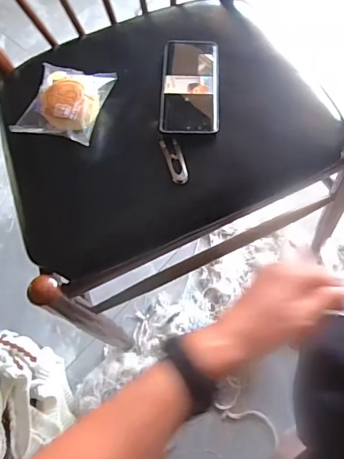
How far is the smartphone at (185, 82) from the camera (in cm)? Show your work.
Edge pixels: (189, 41), (189, 134)
True size across the view ≈ 13.1 cm
Apparent size = 134 - 41 = 93 px
Focal length ≈ 430 px
Distance from the camera = focal length × true size / apparent size = 430 × 13.1 / 93 = 60.6 cm
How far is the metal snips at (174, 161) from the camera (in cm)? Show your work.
Edge pixels: (166, 138), (183, 185)
True size across the view ≈ 6.5 cm
Apparent size = √((183 - 166)² + (185 - 138)²) = 50 px
Distance from the camera = focal length × true size / apparent size = 430 × 6.5 / 50 = 55.9 cm
